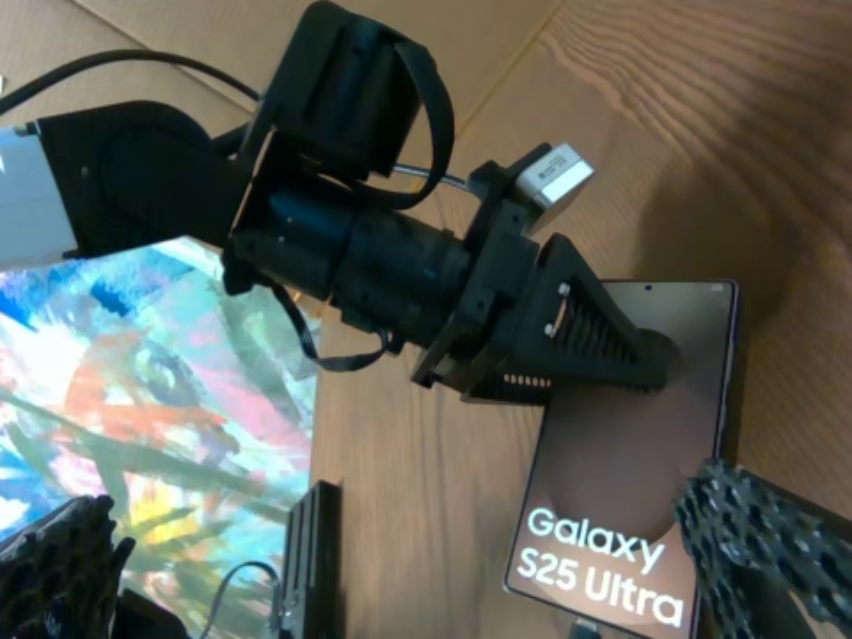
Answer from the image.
> How far are the fingers' ends from the phone, in cm? Format: JSON
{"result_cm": 18.2}
